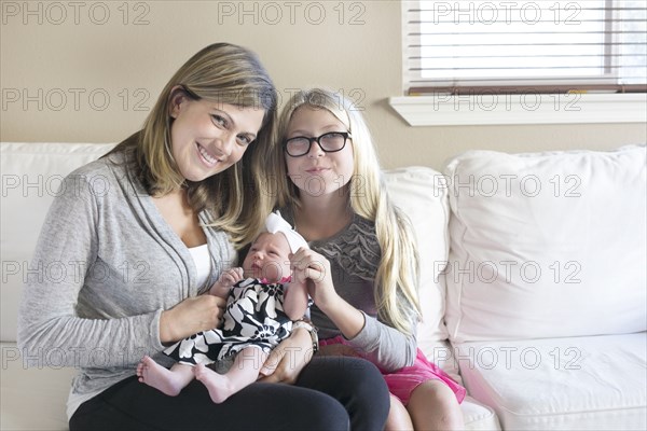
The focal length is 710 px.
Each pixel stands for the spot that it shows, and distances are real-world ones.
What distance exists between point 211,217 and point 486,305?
2.69 ft

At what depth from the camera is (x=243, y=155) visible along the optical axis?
1.63 m

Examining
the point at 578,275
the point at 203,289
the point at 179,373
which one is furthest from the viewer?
the point at 578,275

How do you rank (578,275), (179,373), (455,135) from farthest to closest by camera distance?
(455,135) > (578,275) > (179,373)

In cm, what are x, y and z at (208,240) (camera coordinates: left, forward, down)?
(25, 151, 5)

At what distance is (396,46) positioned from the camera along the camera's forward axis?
2.23 m

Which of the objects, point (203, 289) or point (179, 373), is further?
point (203, 289)

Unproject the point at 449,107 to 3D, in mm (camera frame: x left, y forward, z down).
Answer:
(-399, 2248, -344)

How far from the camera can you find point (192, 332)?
135cm

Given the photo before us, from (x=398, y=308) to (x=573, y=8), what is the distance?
1.34m

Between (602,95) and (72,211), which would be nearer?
(72,211)

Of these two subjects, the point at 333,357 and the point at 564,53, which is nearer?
the point at 333,357

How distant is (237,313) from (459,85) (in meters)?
1.28

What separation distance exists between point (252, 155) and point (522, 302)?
2.76 ft

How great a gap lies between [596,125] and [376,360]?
1.31 m

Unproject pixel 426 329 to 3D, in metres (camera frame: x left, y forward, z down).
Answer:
(-0.28, 1.94, 0.31)

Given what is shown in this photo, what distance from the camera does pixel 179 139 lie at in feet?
4.79

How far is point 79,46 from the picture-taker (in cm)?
216

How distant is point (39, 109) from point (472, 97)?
4.44 feet

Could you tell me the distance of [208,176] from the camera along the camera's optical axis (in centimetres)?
153

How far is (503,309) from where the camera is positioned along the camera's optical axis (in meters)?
1.92

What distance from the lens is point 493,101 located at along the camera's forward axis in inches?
88.7

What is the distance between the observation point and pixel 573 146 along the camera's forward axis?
7.64 feet
